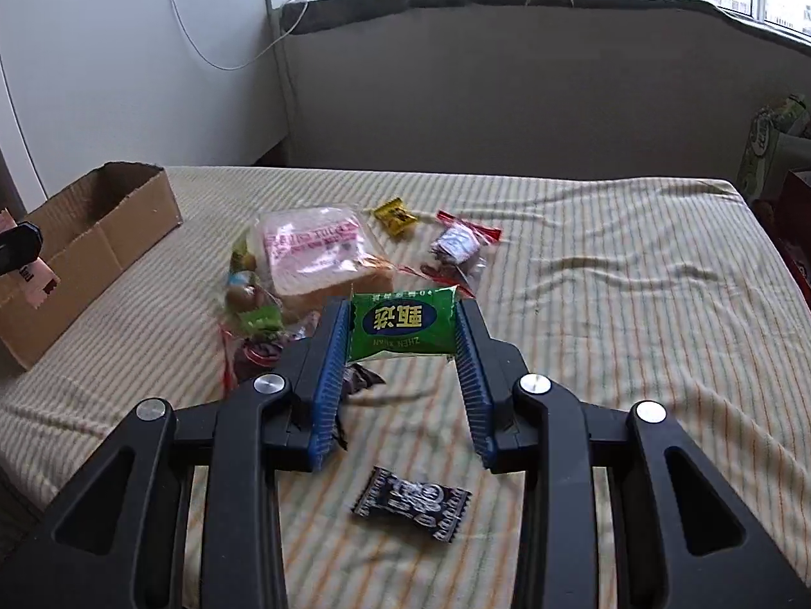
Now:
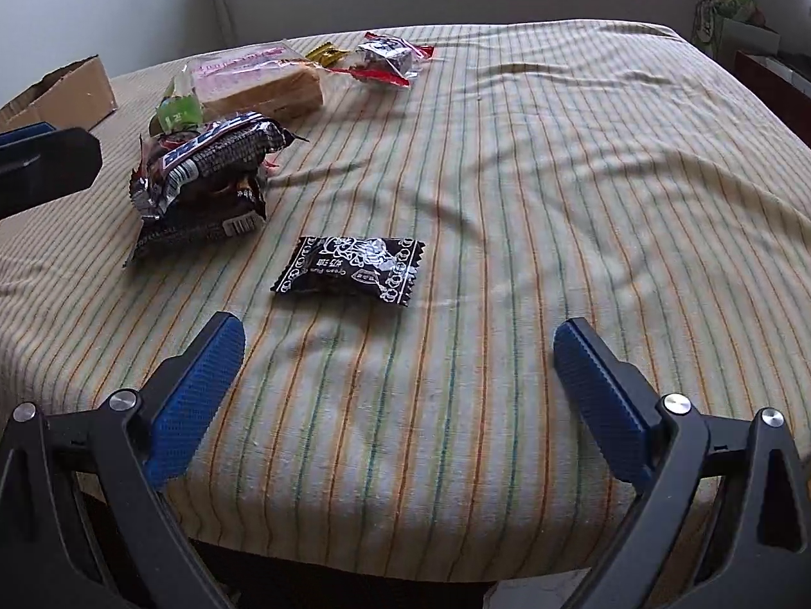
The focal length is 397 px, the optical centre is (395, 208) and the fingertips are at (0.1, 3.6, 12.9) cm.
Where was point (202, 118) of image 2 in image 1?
[282, 319]
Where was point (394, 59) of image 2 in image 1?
[464, 263]
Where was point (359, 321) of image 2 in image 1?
[416, 544]
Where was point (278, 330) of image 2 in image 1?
[356, 541]
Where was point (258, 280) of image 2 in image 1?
[339, 496]
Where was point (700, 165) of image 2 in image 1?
[714, 405]
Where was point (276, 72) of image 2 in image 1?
[351, 273]
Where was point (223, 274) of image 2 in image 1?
[311, 484]
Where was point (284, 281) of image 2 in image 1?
[361, 505]
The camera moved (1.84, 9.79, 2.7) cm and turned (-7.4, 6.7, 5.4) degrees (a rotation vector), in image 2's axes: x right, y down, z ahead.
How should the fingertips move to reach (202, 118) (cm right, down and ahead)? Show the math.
Same point in image 1: (282, 319)
Lens distortion: too large to triangulate
Depth by eye ~ 20.0 cm
Right of the camera ~ -10.8 cm
Down from the camera ~ -5.0 cm
Offset = (right, down, depth) - fingertips = (-10.8, -5.0, 20.0) - (0.1, 3.6, 12.9) = (-10.9, -8.6, 7.1) cm
If I closed now, would that point be between the fingertips? no
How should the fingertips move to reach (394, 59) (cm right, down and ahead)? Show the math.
Same point in image 1: (464, 263)
Lens distortion: small
Without the rotation = (464, 263) rotated by (7.4, -6.7, -5.4) degrees = (419, 207)
Shift in y = 207 - 59 = 148 px
Pixels from centre = 207 - 208 = -1 px
Depth = (focal length * move down - pixels from centre * move ahead) / shift = (397 * 9.79 - (-1) * 2.7) / 148 = (3886.63 - (-2.7)) / 148 = 3889.33 / 148 = 26.3 cm
Right of the camera ~ 0.0 cm
Down from the camera ~ -10.4 cm
Offset = (right, down, depth) - fingertips = (0.0, -10.4, 26.3) - (0.1, 3.6, 12.9) = (-0.1, -14.0, 13.4) cm
If I closed now, would that point be between the fingertips? no
